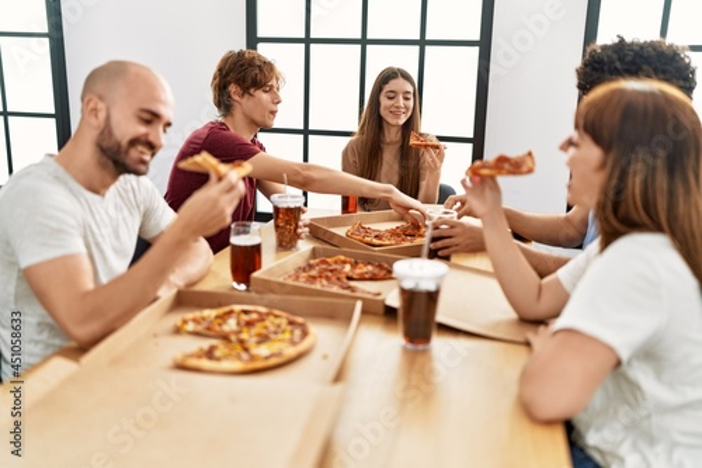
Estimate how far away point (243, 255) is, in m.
1.697
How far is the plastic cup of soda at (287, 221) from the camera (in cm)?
208.8
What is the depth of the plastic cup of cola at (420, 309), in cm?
132.8
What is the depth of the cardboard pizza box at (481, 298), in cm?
155.4
